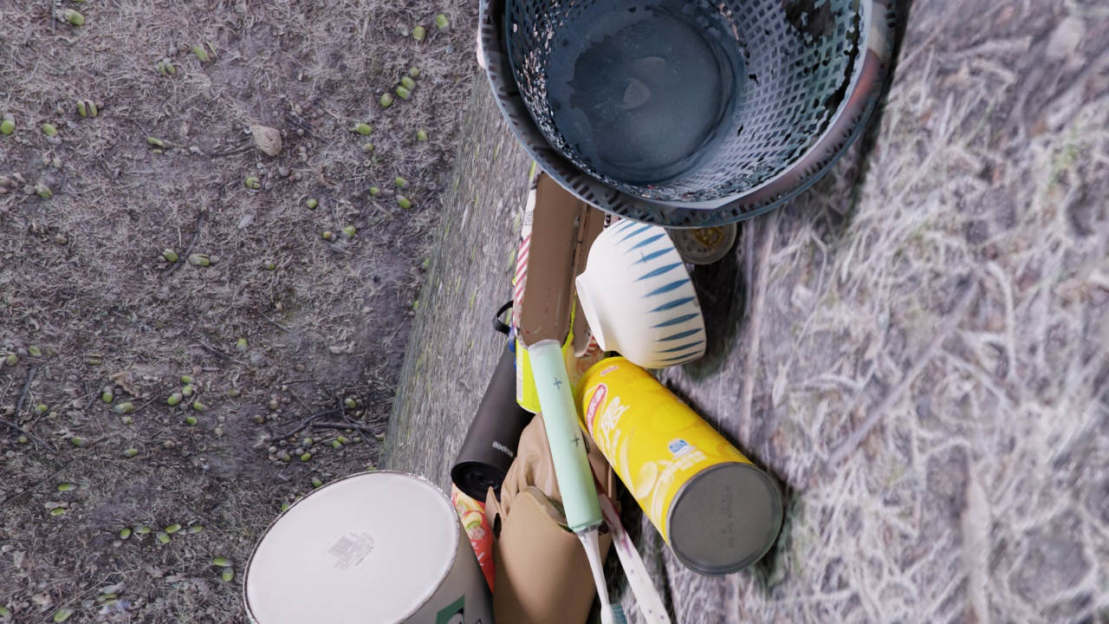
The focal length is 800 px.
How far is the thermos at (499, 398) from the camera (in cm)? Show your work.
Edges: (512, 303), (460, 490)
Actual size across the line of sight ≈ 20.8 cm
Apparent size = √((512 − 460)² + (490 − 303)²) = 194 px
Depth = focal length × actual size ÷ apparent size = 800 × 20.8 ÷ 194 = 85.8 cm
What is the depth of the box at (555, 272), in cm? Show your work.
Edges: (554, 181), (526, 345)
Actual size across the line of sight ≈ 14.0 cm
Apparent size = √((554 − 526)² + (345 − 181)²) = 166 px
Depth = focal length × actual size ÷ apparent size = 800 × 14.0 ÷ 166 = 67.5 cm
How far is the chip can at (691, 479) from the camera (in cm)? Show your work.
Edges: (576, 389), (768, 551)
Actual size across the line of sight ≈ 16.9 cm
Apparent size = √((768 − 576)² + (551 − 389)²) = 251 px
Depth = focal length × actual size ÷ apparent size = 800 × 16.9 ÷ 251 = 53.9 cm
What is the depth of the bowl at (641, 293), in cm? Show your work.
Edges: (640, 222), (641, 367)
Actual size across the line of sight ≈ 10.5 cm
Apparent size = √((641 − 640)² + (367 − 222)²) = 145 px
Depth = focal length × actual size ÷ apparent size = 800 × 10.5 ÷ 145 = 57.9 cm
